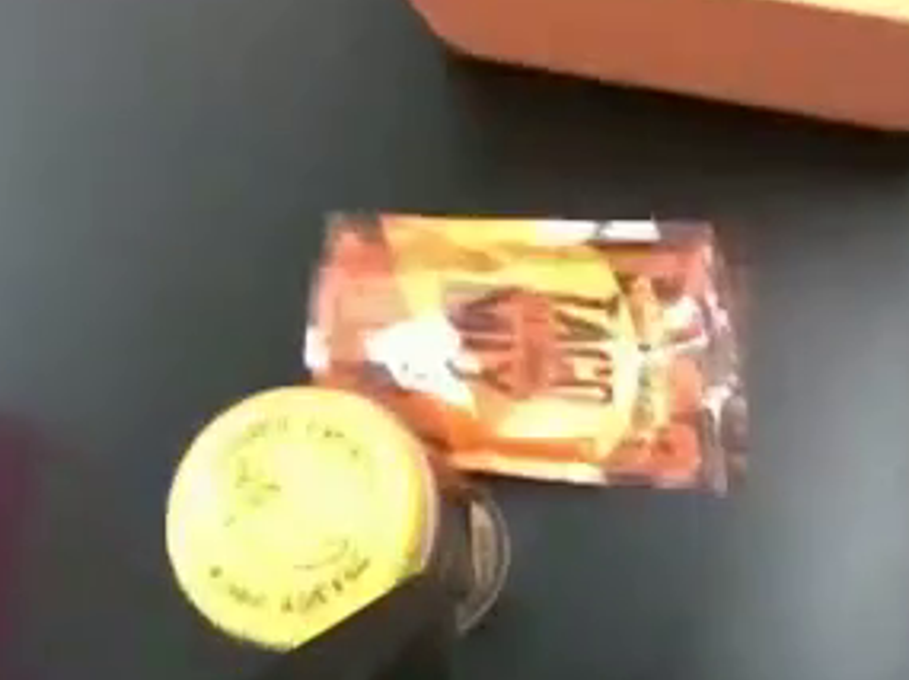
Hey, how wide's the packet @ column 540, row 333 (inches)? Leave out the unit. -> 3.0
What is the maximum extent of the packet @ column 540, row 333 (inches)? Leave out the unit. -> 5.1
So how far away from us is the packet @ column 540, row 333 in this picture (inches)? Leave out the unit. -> 11.8
